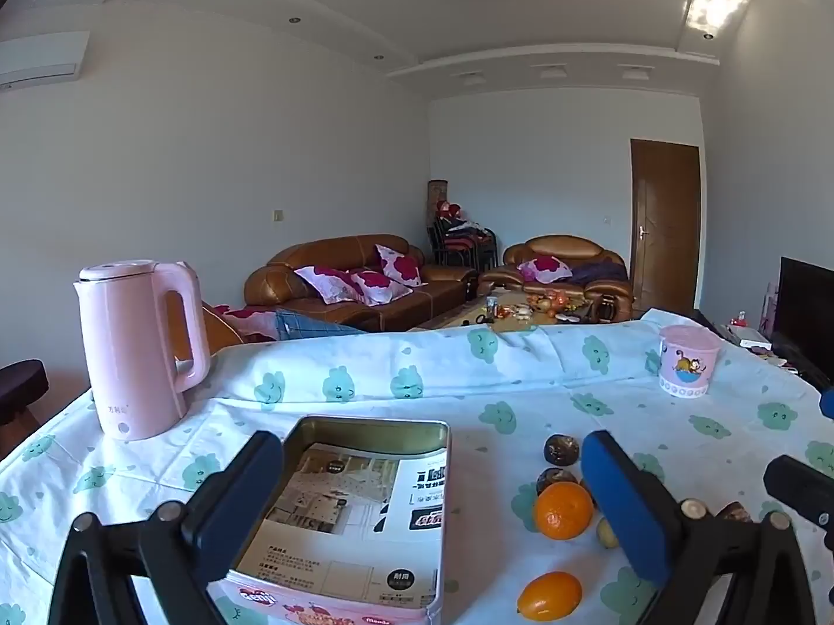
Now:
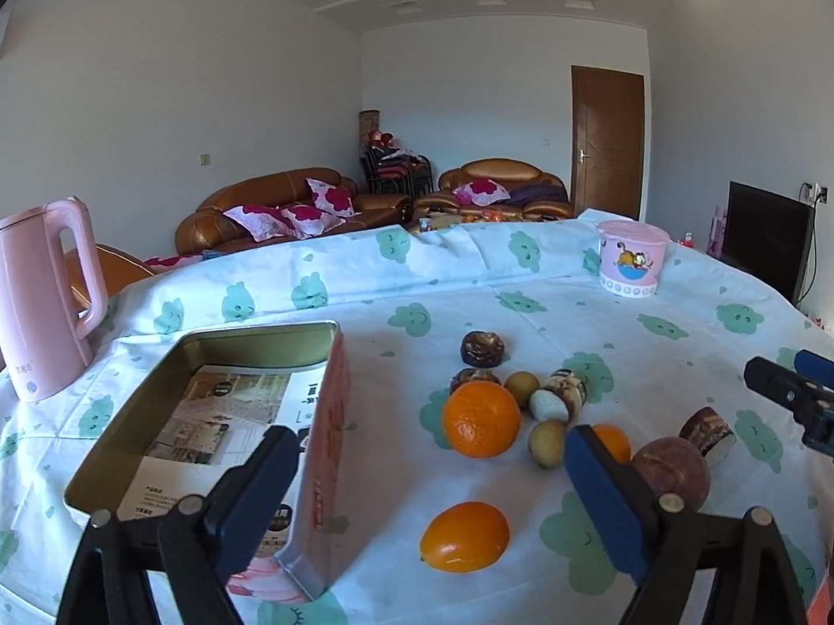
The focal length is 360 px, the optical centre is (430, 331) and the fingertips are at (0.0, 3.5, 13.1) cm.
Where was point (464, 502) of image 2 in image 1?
[551, 571]
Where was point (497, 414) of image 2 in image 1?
[577, 508]
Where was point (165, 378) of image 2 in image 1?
[289, 455]
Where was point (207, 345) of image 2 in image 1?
[321, 427]
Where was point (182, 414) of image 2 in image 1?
[298, 485]
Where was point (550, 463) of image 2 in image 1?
[611, 545]
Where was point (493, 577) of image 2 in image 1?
out of view
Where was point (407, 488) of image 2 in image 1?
[504, 561]
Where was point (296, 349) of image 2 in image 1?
[404, 439]
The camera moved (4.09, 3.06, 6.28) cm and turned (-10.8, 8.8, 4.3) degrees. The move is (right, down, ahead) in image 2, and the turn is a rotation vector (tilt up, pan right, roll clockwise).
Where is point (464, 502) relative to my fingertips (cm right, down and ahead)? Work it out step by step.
Same point in image 1: (551, 571)
Lens distortion: too large to triangulate
Estimated depth ≈ 17.9 cm
Right of the camera ≈ 1.8 cm
Down from the camera ≈ 9.3 cm
From the fingertips = (right, down, depth) − fingertips = (1.8, 9.3, 17.9) − (0.0, 3.5, 13.1) = (1.8, 5.8, 4.8) cm
Between the fingers? no
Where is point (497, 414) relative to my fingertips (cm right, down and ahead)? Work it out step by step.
Same point in image 1: (577, 508)
Lens distortion: too large to triangulate
Estimated depth ≈ 19.6 cm
Right of the camera ≈ 3.8 cm
Down from the camera ≈ 4.7 cm
From the fingertips = (right, down, depth) − fingertips = (3.8, 4.7, 19.6) − (0.0, 3.5, 13.1) = (3.8, 1.2, 6.5) cm
Between the fingers? no
